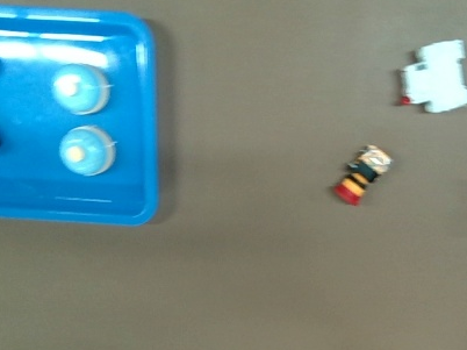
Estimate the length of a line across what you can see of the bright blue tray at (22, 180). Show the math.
Actual size ≈ 26.5 cm
Opposite edges: (30, 218), (43, 9)
Apparent size = √((43 − 30)² + (218 − 9)²) = 209 px
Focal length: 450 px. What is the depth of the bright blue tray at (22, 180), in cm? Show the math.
Distance = focal length × actual size ÷ apparent size = 450 × 26.5 ÷ 209 = 57.1 cm
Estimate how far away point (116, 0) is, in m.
0.552
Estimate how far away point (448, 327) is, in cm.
66.1
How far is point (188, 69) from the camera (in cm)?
57.2
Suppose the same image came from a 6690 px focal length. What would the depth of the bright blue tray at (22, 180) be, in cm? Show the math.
Distance = focal length × actual size ÷ apparent size = 6690 × 26.5 ÷ 209 = 848.3 cm
